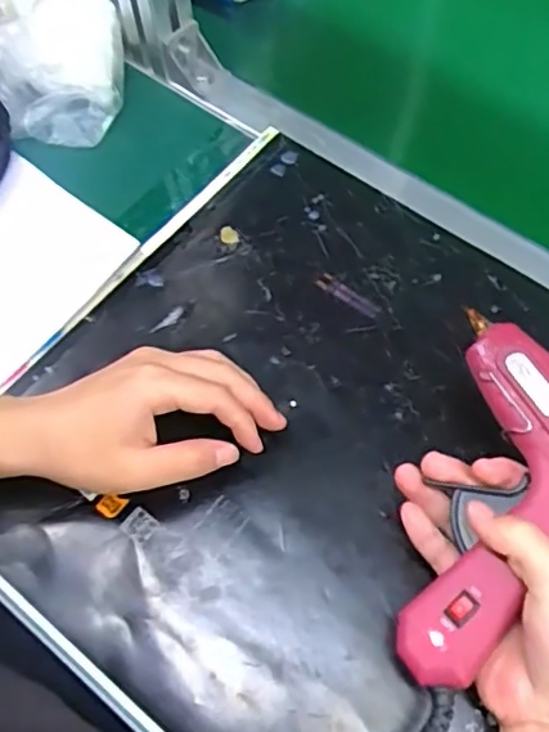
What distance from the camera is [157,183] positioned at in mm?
550

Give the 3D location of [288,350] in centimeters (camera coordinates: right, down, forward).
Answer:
(1.0, -1.1, 47.5)

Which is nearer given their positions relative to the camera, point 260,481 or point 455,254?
point 260,481

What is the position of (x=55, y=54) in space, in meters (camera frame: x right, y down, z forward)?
(-0.170, -0.242, 0.553)

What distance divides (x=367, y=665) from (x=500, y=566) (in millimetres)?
100

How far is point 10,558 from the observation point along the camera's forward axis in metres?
0.43

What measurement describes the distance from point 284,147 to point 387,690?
0.39m

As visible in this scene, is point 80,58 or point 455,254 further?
point 80,58

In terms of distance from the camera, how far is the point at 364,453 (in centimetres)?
44.0

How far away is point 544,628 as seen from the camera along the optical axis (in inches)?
12.31

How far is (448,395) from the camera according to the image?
17.76 inches

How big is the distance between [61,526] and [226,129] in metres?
0.32

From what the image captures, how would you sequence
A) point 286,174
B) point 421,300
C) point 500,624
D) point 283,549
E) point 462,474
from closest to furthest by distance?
point 500,624 < point 462,474 < point 283,549 < point 421,300 < point 286,174

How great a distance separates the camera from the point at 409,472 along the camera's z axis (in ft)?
1.28

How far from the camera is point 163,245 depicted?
518 millimetres

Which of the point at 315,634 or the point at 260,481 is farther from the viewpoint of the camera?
the point at 260,481

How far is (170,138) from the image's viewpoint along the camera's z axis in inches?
22.34

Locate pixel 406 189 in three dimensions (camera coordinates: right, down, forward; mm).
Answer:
(99, -132, 523)

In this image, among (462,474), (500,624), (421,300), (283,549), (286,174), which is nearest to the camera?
(500,624)

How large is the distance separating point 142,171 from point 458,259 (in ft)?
0.82

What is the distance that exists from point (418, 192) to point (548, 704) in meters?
0.34

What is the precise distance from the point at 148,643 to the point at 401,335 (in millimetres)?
242

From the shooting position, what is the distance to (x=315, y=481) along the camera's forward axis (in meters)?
0.43
